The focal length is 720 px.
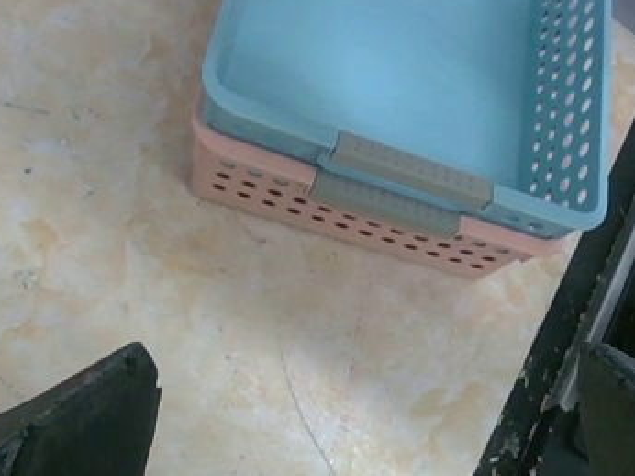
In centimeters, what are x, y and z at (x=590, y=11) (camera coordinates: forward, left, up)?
(43.1, -16.6, 13.7)

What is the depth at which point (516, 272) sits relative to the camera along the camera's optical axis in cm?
47.1

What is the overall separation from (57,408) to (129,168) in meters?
0.327

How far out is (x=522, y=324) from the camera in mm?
458

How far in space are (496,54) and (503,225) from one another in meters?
0.181

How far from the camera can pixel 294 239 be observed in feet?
1.423

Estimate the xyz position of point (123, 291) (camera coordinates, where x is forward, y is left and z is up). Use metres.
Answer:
(0.394, 0.104, -0.029)

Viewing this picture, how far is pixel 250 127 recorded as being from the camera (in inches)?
12.66

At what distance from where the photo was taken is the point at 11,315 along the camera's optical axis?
373mm

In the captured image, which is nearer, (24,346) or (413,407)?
(24,346)

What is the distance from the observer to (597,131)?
385 millimetres

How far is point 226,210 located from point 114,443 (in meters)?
0.308

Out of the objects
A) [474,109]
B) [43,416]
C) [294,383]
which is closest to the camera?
[43,416]

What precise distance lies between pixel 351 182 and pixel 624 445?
246 mm

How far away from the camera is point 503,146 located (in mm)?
468

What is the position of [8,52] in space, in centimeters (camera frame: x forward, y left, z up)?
(42.8, 17.8, 10.6)

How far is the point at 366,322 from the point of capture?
0.427 meters

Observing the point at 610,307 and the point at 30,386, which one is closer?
the point at 30,386

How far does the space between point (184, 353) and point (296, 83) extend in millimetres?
175

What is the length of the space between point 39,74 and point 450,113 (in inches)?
9.87

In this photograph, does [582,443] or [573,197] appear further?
[582,443]

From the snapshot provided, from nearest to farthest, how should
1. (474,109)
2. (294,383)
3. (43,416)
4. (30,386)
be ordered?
(43,416)
(30,386)
(294,383)
(474,109)

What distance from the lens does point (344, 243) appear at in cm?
44.2
